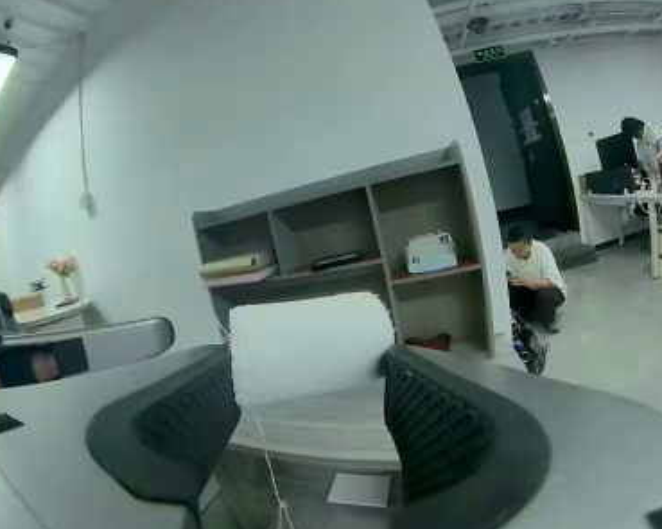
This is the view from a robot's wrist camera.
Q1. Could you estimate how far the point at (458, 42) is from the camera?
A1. 82.9 inches

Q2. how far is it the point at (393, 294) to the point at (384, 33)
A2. 31.3 inches

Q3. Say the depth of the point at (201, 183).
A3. 36.6 inches

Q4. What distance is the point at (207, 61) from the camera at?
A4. 31.7 inches

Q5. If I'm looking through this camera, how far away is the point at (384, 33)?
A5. 24.9 inches

